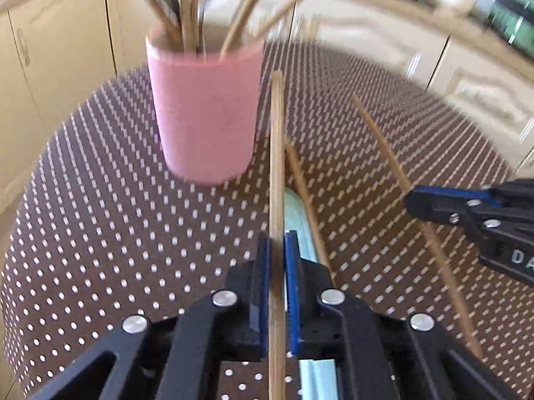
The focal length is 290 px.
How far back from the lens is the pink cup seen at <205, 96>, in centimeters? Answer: 17.4
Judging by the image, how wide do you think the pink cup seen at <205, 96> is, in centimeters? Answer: 7.4
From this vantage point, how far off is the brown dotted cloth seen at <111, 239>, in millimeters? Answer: 185
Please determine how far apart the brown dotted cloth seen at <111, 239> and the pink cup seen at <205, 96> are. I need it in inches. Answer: 4.9
